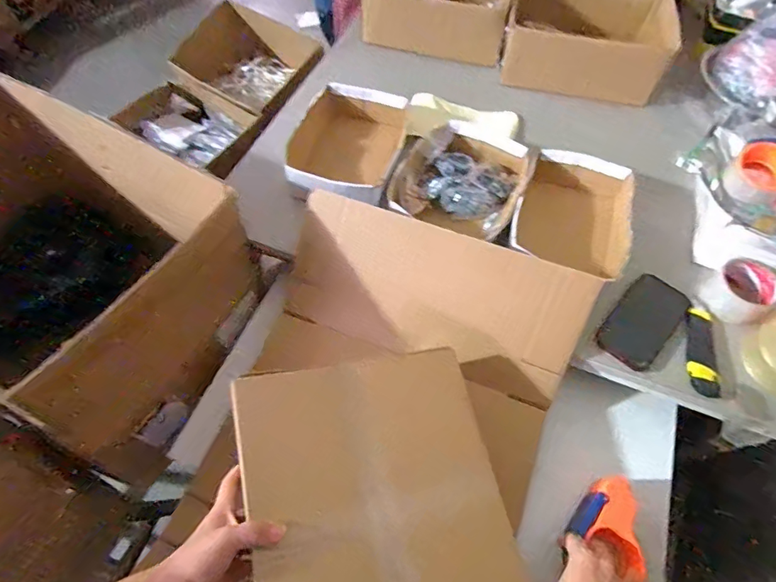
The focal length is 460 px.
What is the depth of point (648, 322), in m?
0.69
